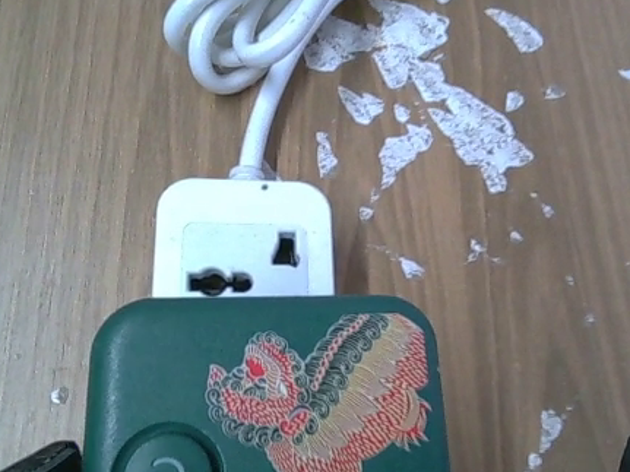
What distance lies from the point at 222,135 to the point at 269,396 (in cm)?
13.6

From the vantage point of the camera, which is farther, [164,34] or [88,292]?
[164,34]

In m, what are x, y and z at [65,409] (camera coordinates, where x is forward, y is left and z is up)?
(0.169, 0.073, -0.051)

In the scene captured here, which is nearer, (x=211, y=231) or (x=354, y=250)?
(x=211, y=231)

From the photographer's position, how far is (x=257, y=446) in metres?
0.08

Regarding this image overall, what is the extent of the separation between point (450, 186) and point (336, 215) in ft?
0.15

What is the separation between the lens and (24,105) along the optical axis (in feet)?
0.67

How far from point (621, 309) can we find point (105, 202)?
183 millimetres

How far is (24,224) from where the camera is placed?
188 mm

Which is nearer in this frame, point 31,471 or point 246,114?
point 31,471

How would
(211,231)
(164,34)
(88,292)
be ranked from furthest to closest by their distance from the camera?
1. (164,34)
2. (88,292)
3. (211,231)

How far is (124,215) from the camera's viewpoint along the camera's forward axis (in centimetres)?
19.2

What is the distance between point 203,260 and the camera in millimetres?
157

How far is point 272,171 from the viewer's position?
20.4 cm

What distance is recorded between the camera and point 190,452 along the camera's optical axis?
8.3 cm

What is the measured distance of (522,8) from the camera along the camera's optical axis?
9.60 inches

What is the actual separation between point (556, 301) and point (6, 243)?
183 mm

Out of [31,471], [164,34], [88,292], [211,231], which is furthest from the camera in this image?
[164,34]

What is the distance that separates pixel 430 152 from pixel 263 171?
6.2 centimetres

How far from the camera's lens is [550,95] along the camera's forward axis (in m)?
0.23

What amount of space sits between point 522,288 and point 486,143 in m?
0.06

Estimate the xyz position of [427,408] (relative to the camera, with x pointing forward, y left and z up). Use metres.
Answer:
(0.088, -0.018, -0.027)

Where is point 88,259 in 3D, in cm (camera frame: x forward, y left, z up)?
(18.6, 7.1, -0.8)
